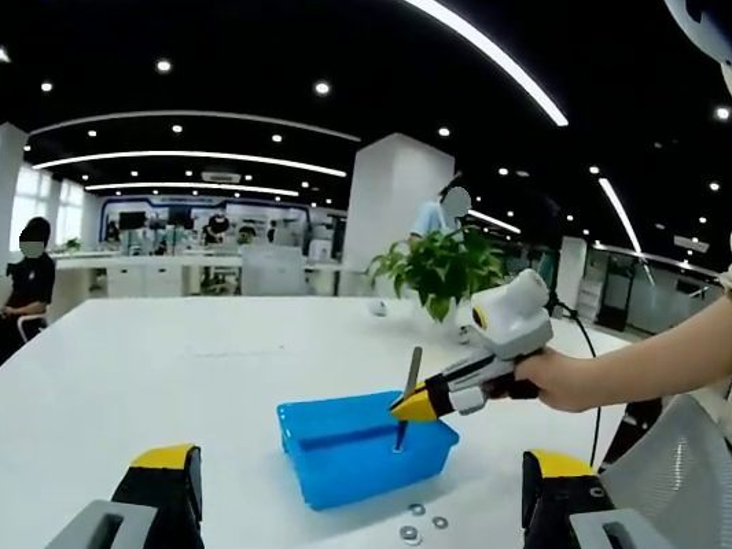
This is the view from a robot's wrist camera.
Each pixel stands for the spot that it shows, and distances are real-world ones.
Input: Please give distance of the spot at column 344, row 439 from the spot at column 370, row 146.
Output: Approximately 383.9 centimetres.
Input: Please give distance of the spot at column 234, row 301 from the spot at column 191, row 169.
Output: Approximately 486.7 centimetres.
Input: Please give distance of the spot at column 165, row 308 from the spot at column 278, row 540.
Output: Approximately 84.9 centimetres.
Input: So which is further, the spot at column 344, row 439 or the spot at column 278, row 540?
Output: The spot at column 344, row 439, I'd say.
